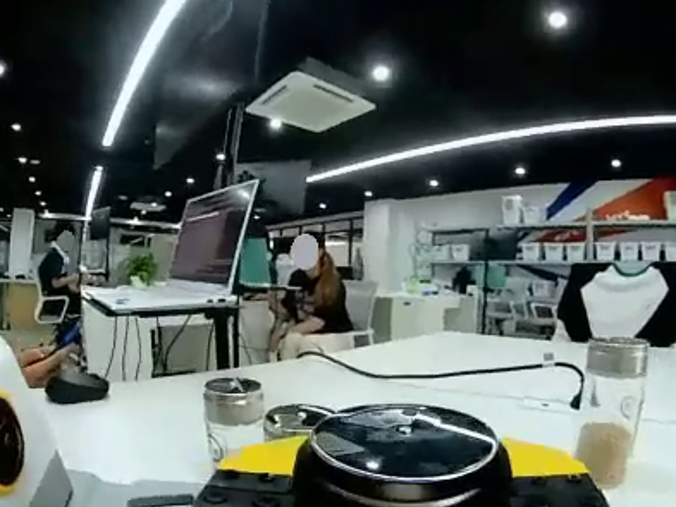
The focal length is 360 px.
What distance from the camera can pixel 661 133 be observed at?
301.1cm

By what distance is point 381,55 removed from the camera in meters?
2.947

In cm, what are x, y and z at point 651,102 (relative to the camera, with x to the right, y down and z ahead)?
(322.2, -175.8, 256.0)

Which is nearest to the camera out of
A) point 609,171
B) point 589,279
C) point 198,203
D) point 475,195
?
point 198,203

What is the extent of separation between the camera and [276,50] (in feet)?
9.560

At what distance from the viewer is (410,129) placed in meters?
4.389

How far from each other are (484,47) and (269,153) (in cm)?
342.5

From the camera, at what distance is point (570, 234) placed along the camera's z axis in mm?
4435

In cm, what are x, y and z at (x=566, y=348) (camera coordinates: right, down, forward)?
(60.0, 24.9, 80.2)

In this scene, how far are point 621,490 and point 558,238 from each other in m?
5.325

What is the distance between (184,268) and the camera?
0.847m

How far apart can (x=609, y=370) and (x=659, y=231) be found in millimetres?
5053

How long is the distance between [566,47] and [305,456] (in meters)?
3.442

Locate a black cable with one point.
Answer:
(424, 373)

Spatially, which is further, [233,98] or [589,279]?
[589,279]

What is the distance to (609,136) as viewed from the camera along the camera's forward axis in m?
3.566

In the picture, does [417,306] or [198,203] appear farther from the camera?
[417,306]

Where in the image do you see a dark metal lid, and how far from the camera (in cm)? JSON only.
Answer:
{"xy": [401, 461], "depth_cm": 8.8}

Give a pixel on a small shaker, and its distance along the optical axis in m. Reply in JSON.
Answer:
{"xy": [234, 418], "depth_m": 0.218}

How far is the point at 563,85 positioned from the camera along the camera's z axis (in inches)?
112.36
